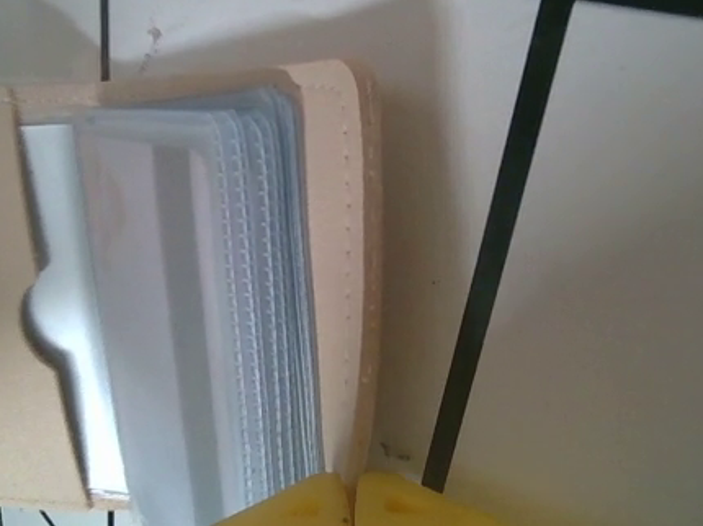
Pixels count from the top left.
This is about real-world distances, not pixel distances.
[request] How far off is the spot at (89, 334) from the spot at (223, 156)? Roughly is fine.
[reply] approx. 0.07m
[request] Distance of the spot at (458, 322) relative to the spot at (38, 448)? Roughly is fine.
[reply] approx. 0.12m
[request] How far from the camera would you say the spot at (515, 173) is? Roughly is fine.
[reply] approx. 0.08m
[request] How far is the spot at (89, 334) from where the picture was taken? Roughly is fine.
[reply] approx. 0.14m
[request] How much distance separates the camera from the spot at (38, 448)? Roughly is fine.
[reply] approx. 0.15m
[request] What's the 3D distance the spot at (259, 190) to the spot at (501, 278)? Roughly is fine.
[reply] approx. 0.03m
